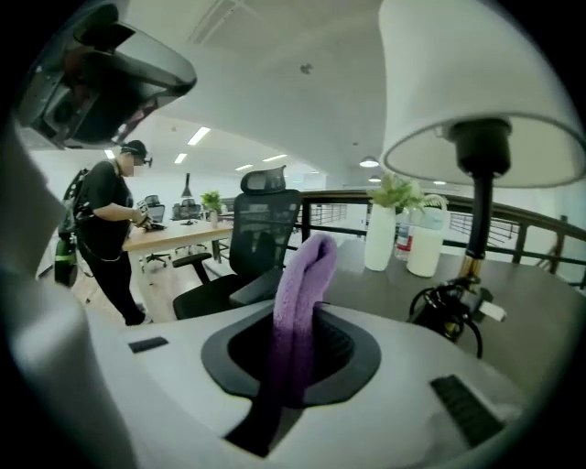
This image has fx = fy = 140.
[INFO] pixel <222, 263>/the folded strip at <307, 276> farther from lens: pixel <222, 263>
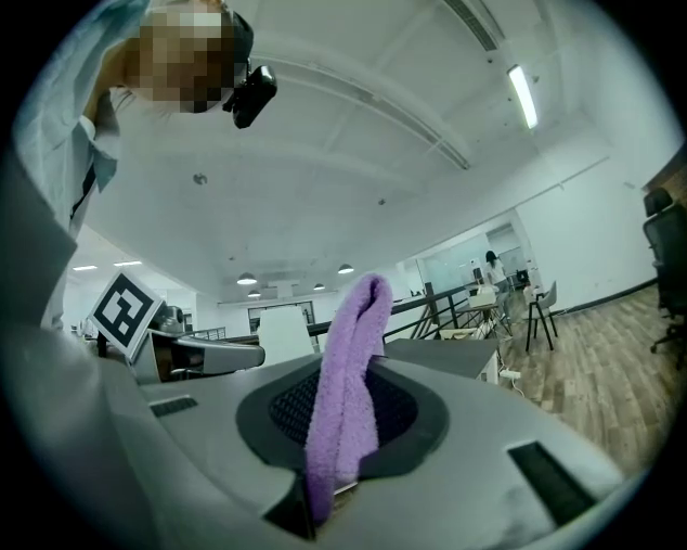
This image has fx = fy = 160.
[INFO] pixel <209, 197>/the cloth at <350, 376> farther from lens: pixel <209, 197>
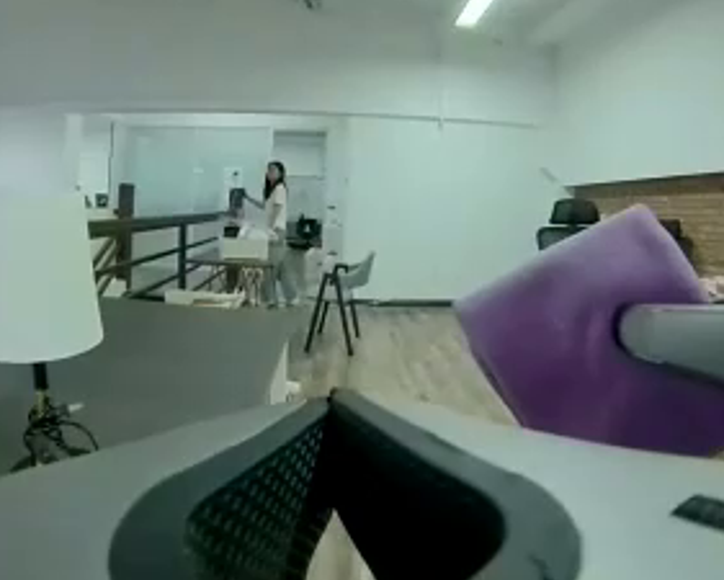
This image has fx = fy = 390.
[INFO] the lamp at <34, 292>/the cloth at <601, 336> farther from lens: the lamp
